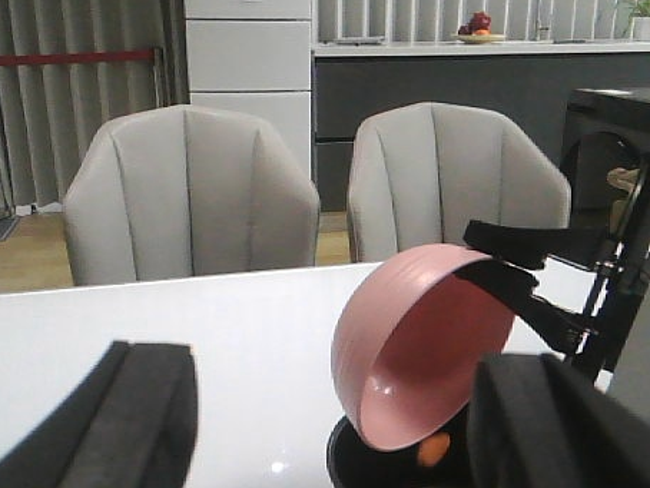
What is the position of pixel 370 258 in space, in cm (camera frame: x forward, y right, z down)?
(135.8, 8.7, 2.8)

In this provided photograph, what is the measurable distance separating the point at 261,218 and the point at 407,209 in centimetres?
30.0

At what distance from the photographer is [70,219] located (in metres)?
1.26

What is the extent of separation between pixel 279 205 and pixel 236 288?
0.45 meters

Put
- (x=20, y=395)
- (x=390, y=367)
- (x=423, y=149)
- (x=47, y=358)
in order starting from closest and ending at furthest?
(x=390, y=367) < (x=20, y=395) < (x=47, y=358) < (x=423, y=149)

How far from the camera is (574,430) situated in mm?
86

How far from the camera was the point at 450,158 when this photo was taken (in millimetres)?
1468

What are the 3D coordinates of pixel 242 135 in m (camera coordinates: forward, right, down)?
(1.399, -0.164, -0.217)

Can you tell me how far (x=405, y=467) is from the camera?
524mm

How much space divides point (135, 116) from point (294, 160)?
0.33 m

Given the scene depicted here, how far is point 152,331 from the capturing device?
0.81m

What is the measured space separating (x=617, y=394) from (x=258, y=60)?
288.5 cm

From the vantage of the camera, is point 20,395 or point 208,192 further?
point 208,192

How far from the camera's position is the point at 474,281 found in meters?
0.40

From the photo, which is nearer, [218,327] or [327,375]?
[327,375]

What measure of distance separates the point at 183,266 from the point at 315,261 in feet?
0.89

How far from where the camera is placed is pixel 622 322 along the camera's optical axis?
13.76 inches

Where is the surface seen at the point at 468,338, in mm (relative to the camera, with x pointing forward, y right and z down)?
(467, 96, 63)

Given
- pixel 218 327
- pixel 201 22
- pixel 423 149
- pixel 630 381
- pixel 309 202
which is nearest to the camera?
pixel 630 381

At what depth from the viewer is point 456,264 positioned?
1.263 feet

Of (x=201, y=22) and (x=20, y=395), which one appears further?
(x=201, y=22)

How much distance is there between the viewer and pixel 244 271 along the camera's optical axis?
1.41 meters

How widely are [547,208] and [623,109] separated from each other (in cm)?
92.0
